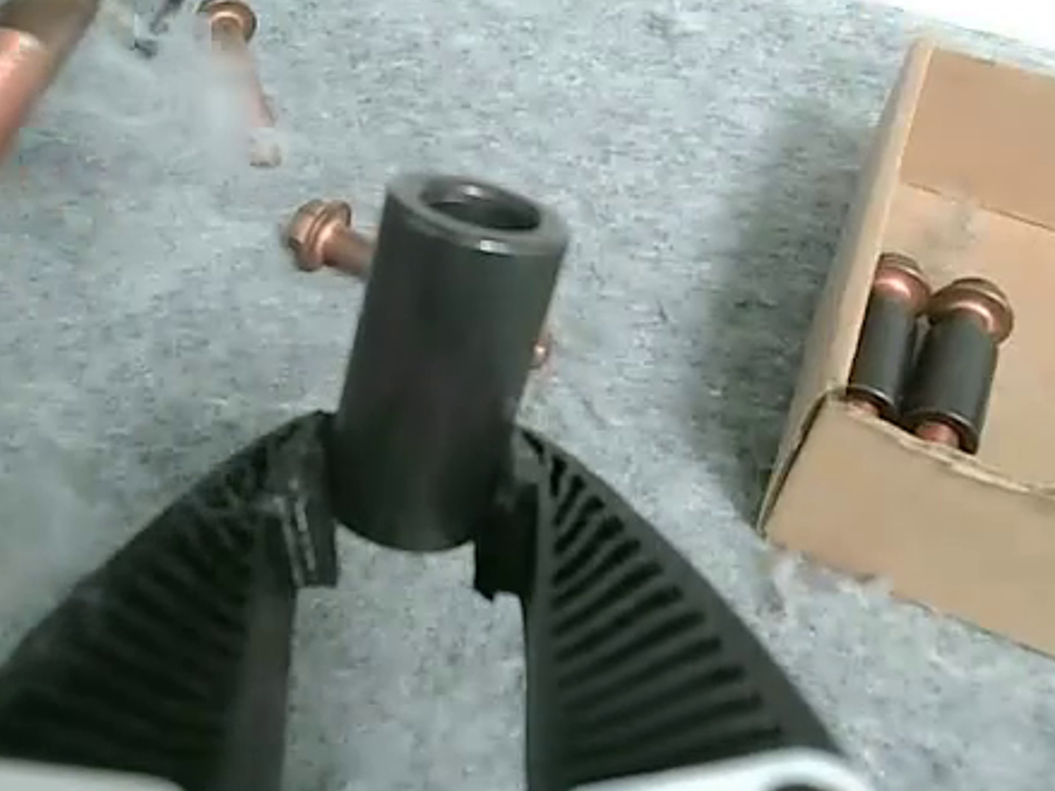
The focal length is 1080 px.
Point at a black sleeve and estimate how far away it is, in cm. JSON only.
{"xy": [443, 345], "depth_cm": 10.4}
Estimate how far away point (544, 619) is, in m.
0.095
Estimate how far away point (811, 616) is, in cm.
22.2
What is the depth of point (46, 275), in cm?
27.0
